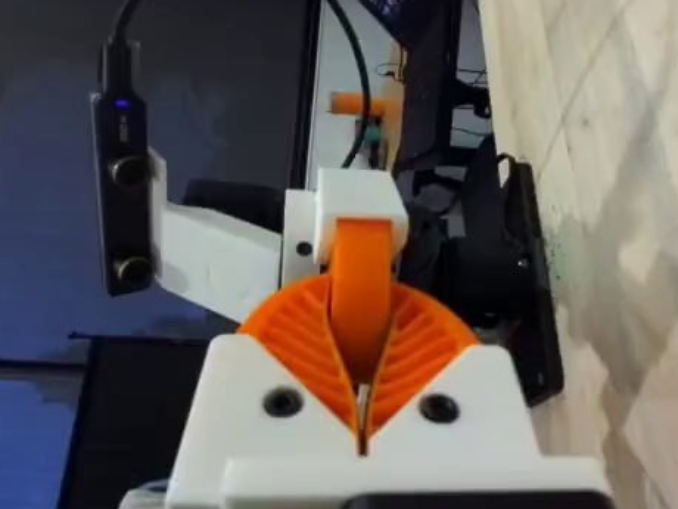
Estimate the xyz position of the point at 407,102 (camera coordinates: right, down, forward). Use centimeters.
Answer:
(12.9, -28.7, 101.3)

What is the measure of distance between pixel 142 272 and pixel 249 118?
7.351 feet

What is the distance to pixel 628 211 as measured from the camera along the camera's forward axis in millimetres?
312

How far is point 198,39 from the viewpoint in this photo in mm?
2580

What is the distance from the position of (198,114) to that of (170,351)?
3.788ft

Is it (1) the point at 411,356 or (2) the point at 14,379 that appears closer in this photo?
(1) the point at 411,356

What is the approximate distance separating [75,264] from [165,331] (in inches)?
18.90

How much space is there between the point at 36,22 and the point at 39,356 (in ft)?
5.289

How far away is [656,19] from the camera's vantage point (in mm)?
298

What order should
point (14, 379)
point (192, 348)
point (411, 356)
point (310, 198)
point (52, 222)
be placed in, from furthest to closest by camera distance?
point (52, 222), point (14, 379), point (192, 348), point (310, 198), point (411, 356)

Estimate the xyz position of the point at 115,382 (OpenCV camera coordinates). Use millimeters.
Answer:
(-727, 418, 1775)

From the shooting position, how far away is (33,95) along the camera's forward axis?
98.39 inches

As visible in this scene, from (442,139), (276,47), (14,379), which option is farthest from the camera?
(276,47)

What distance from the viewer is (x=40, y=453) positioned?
80.81 inches

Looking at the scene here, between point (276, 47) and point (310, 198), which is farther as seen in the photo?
point (276, 47)

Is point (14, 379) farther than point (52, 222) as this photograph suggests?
No

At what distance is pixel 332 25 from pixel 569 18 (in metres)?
2.308

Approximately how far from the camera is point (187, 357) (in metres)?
1.827

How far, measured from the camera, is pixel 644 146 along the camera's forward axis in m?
0.301

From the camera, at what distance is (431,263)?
0.350 metres

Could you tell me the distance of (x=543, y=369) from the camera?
15.25 inches

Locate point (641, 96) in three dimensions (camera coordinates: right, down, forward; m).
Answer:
(0.175, -0.091, 0.306)

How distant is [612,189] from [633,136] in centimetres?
3.5
